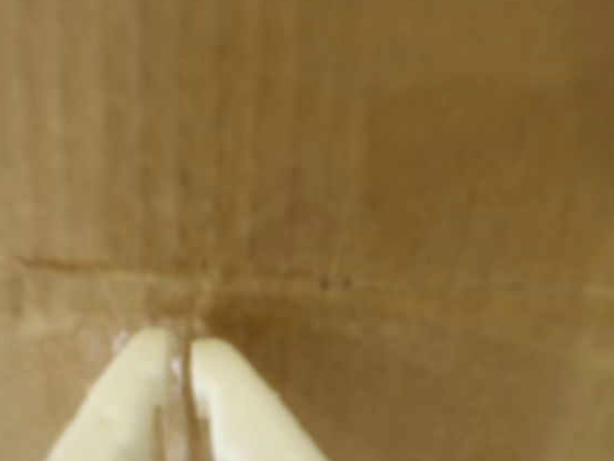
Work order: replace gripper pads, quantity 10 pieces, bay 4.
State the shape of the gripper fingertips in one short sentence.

The fingertips are tapered with rounded ends.

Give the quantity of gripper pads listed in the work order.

The work order lists 10 pieces.

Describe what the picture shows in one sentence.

Two pale gripper fingers point at a blurry brown surface that looks like cardboard, with a crease running across it.

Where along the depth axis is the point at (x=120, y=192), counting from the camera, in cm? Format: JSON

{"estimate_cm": 8.9}

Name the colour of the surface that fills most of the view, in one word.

Brown

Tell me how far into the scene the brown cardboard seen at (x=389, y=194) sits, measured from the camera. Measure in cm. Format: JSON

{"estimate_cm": 9.0}

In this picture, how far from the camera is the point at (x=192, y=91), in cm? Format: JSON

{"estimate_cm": 8.6}

